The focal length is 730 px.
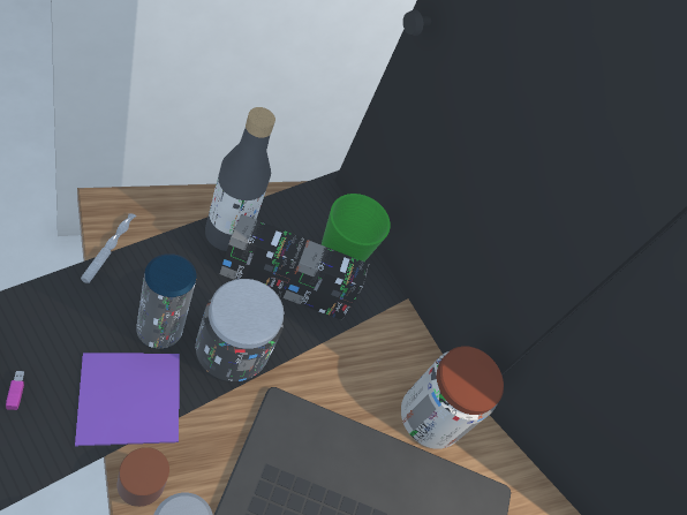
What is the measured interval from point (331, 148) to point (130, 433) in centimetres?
91.6

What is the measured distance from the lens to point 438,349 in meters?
0.99

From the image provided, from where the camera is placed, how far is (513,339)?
84.6 cm

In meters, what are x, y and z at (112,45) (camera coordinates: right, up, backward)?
(-0.378, 0.348, -1.203)

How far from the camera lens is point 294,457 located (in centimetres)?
83.9

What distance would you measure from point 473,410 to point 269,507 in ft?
0.81

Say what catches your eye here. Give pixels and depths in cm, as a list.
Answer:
- jar (452, 396): 80.7 cm
- tile (128, 399): 83.0 cm

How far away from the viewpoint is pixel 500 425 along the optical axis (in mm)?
947

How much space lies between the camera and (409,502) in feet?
2.78

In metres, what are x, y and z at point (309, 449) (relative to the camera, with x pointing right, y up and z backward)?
(-0.039, -0.222, -0.849)

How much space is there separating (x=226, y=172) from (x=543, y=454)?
0.53 metres

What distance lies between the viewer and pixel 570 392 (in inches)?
32.44

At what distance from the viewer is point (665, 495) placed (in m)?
0.79

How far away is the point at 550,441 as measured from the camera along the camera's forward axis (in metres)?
0.89
